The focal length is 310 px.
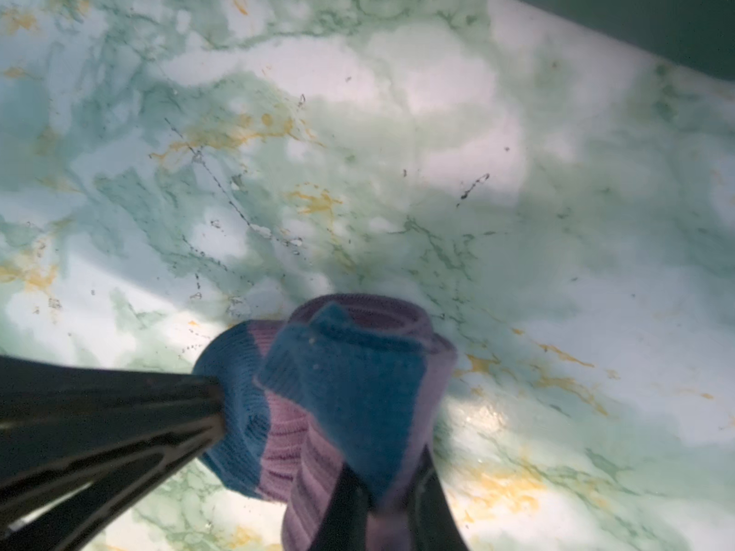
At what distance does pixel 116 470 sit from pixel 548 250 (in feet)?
0.460

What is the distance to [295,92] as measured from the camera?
123mm

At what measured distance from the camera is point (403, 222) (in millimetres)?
118

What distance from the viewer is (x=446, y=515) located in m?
0.063

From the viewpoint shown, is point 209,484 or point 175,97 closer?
point 175,97

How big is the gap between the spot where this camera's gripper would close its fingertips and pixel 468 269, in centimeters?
6.4

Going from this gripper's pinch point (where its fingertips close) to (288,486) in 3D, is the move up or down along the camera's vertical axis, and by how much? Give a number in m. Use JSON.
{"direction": "down", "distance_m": 0.027}

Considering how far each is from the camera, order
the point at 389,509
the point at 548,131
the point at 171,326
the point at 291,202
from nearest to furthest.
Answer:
the point at 389,509 → the point at 548,131 → the point at 291,202 → the point at 171,326

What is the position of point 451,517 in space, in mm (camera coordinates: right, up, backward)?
(17, -46, -62)

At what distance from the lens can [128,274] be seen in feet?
0.534

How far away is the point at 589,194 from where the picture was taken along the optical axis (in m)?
0.099

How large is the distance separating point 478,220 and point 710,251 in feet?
0.234

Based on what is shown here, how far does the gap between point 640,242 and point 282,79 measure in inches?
5.56

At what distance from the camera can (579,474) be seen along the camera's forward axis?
114 millimetres

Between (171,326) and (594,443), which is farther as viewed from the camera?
(171,326)

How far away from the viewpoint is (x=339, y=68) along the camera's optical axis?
117 mm

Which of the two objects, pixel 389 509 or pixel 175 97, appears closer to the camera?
pixel 389 509

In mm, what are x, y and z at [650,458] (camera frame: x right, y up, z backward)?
(100, -61, -106)

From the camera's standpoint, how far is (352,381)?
0.224 feet

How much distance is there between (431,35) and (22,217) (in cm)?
23.0

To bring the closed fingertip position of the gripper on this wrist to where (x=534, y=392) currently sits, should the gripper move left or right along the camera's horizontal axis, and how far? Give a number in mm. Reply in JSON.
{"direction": "right", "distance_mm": 59}

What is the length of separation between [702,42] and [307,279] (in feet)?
0.481

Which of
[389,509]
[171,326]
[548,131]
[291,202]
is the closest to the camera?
[389,509]

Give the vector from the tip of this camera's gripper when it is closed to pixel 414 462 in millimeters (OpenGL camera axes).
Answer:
(8, 9, 25)

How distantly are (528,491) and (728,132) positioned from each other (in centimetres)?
13.3

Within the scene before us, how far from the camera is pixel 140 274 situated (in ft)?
0.527

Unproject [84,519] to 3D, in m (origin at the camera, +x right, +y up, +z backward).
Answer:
(-0.068, -0.055, -0.079)
